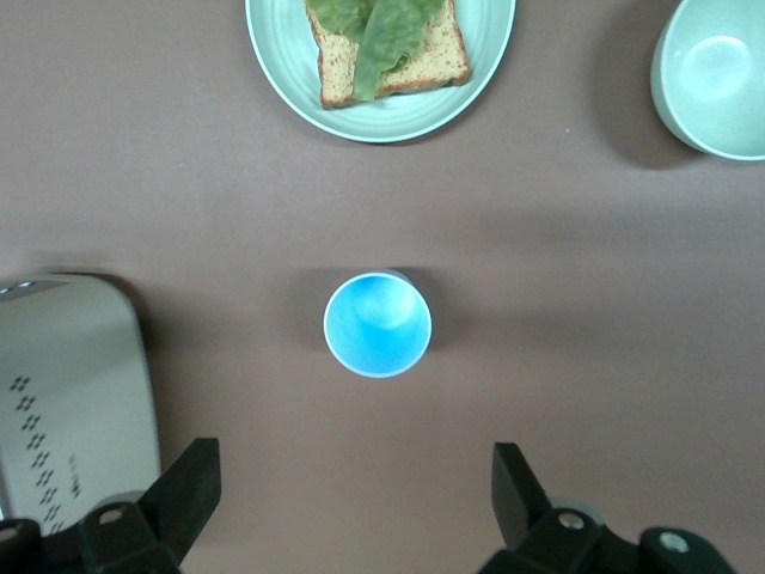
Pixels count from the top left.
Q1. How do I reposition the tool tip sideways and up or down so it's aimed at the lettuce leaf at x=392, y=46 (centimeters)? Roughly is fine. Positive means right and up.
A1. (1, 22)

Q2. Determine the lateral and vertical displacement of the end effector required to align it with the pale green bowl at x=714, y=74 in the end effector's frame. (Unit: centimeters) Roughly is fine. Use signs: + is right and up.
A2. (26, 21)

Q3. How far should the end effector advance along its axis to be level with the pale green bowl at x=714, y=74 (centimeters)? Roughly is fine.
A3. 21

